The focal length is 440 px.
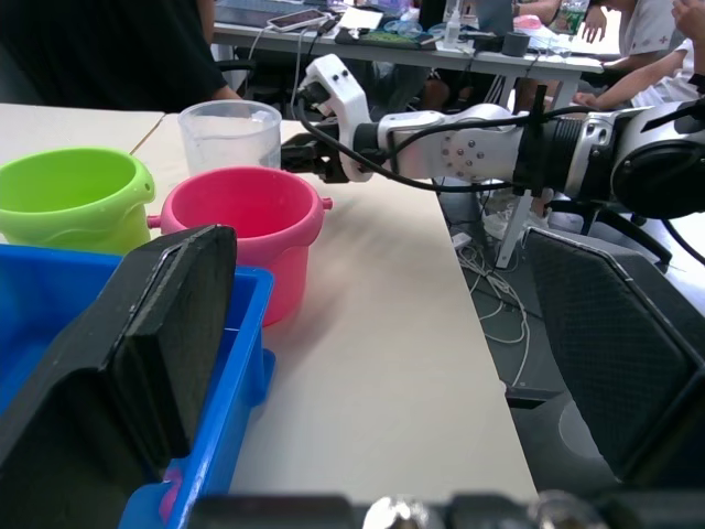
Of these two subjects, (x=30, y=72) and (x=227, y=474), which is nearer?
(x=227, y=474)

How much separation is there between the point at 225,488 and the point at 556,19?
1.600 m

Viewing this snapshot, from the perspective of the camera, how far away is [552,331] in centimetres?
8.8

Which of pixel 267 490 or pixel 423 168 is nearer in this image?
pixel 267 490

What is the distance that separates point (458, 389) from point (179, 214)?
0.739 ft

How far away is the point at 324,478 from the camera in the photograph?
0.235 m

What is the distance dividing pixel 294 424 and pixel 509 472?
127 mm

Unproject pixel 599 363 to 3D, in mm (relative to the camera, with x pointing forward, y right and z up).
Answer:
(72, 42, -16)

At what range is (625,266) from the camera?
0.230 ft

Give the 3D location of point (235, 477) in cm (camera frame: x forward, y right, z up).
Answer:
(23.1, -6.2, -11.4)

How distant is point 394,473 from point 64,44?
0.952 meters

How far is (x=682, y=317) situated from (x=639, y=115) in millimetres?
310

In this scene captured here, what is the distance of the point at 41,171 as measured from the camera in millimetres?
329

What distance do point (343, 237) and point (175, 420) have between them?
34.7 cm

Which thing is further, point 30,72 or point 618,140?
point 30,72

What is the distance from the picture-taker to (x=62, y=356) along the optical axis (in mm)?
55

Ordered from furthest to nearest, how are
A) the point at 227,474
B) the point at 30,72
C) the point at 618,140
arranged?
1. the point at 30,72
2. the point at 618,140
3. the point at 227,474

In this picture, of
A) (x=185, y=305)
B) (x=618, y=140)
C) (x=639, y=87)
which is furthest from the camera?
(x=639, y=87)

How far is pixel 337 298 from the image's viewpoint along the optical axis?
1.155 feet

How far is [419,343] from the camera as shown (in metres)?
0.320

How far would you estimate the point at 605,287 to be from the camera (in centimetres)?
7.0

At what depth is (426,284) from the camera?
0.368 metres

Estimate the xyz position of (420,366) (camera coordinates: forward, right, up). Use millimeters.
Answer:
(303, 49, -71)
